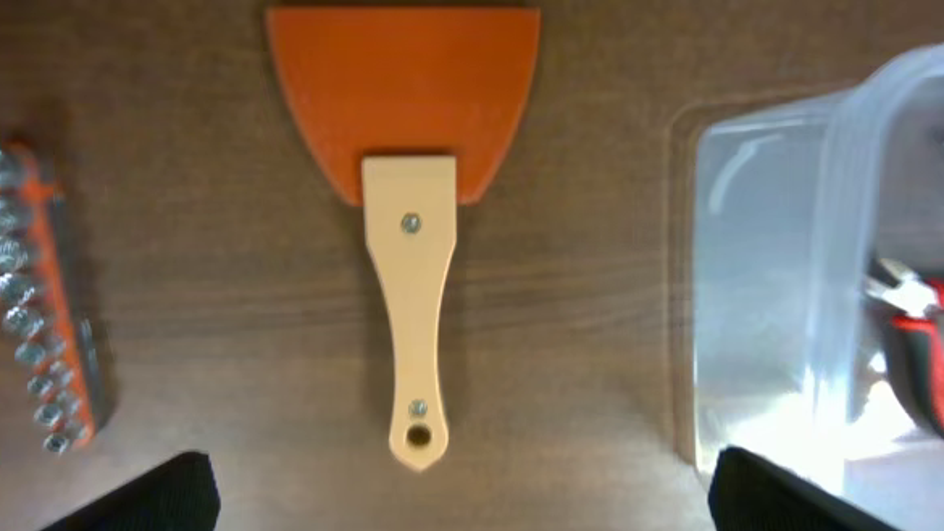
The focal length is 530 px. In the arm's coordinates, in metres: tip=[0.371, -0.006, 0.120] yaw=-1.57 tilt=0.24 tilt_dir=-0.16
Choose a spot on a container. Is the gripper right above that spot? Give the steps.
Container: at (833, 186)
Where the gripper would land: (453, 304)
Error right in the image ~ 0.158 m
Error up in the image ~ 0.052 m
Image right, in the arm's axes = (cos(yaw), sin(yaw)) = (cos(-1.57), sin(-1.57)) = (0.001, -1.000)
Image up, in the arm's axes = (-sin(yaw), cos(yaw)) = (1.000, 0.001)
Move = error right * image right + error up * image up = 0.158 * (0.001, -1.000) + 0.052 * (1.000, 0.001) = (0.052, -0.158) m
Target = tip + move = (0.371, -0.006) + (0.052, -0.158) = (0.423, -0.164) m
Length of the move = sqrt(0.052**2 + (-0.158)**2) = 0.166 m
Lined up (within 0.02 m)? 0.166 >= 0.02, so no
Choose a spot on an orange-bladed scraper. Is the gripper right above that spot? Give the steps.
Orange-bladed scraper: at (407, 78)
Where the gripper would land: (453, 304)
Error right in the image ~ -0.017 m
Error up in the image ~ 0.088 m
Image right, in the arm's axes = (cos(yaw), sin(yaw)) = (cos(-1.57), sin(-1.57)) = (0.001, -1.000)
Image up, in the arm's axes = (-sin(yaw), cos(yaw)) = (1.000, 0.001)
Move = error right * image right + error up * image up = -0.017 * (0.001, -1.000) + 0.088 * (1.000, 0.001) = (0.088, 0.017) m
Target = tip + move = (0.371, -0.006) + (0.088, 0.017) = (0.459, 0.011) m
Length of the move = sqrt(0.088**2 + 0.017**2) = 0.090 m
Lined up (within 0.02 m)? 0.090 >= 0.02, so no
